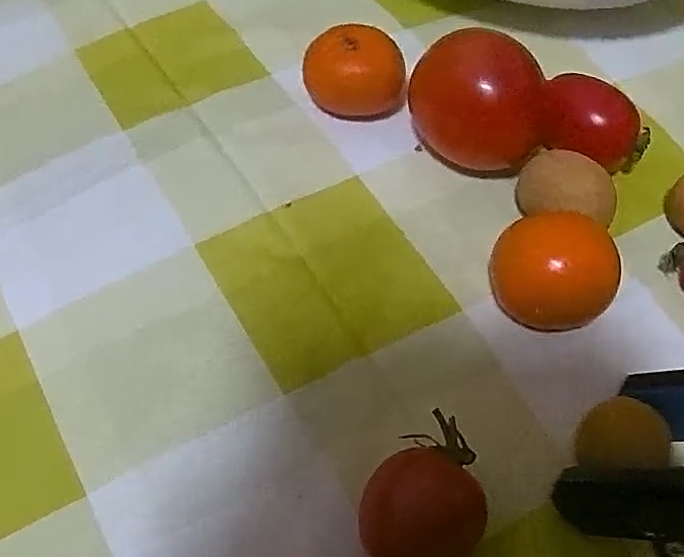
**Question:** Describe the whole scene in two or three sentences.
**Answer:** Several round red, orange and tan items, including tomatoes, are spread over a green and white checked cloth. The edge of a pale dish shows at the top. Dark gripper parts reach in at the lower right, near a round tan item.

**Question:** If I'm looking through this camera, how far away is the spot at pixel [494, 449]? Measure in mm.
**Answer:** 183 mm.

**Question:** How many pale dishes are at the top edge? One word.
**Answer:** One

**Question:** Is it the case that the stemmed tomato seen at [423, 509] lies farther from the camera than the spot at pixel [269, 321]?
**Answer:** No.

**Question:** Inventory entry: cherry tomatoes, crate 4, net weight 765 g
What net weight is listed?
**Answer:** The listed net weight is 765 g.

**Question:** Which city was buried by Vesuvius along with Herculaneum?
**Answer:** Pompeii was buried by the eruption of Vesuvius in AD 79.

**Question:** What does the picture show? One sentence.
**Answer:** Red and orange tomatoes and other small round items lie on a green and white checked cloth.

